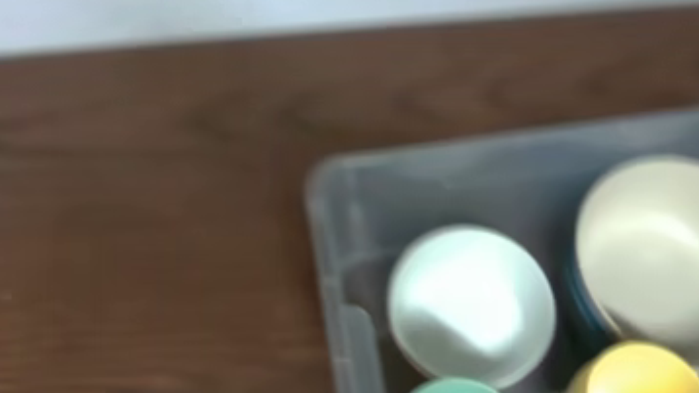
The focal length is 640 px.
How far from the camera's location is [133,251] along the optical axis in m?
0.551

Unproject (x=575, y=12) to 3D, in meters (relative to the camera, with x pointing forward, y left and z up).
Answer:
(0.694, -0.251, 0.204)

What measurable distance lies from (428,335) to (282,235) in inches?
6.30

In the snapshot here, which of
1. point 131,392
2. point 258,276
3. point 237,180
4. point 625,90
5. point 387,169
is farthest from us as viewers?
point 625,90

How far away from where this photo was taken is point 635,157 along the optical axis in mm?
472

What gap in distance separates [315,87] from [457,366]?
1.021 ft

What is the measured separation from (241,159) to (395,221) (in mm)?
171

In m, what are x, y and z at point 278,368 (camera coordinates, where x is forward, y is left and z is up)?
(0.501, 0.056, -0.136)

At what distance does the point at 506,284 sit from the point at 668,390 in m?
0.136

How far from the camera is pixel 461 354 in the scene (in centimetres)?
47.8

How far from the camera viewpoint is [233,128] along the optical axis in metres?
0.613

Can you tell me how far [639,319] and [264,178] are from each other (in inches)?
13.39

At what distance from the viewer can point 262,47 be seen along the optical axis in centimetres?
66.1

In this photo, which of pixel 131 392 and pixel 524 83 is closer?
pixel 131 392

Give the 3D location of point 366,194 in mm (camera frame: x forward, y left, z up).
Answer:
(470, -13, 1)

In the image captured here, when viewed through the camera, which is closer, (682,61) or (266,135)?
(266,135)

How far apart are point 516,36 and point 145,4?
1.233 ft

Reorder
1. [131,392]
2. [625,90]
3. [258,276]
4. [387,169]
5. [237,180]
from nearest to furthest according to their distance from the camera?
[387,169], [131,392], [258,276], [237,180], [625,90]

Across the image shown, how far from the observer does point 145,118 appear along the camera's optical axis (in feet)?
2.028

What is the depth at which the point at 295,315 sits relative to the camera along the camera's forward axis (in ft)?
1.713

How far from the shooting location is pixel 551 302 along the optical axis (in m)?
0.446

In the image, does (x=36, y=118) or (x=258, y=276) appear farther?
(x=36, y=118)

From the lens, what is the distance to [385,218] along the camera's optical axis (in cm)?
50.2
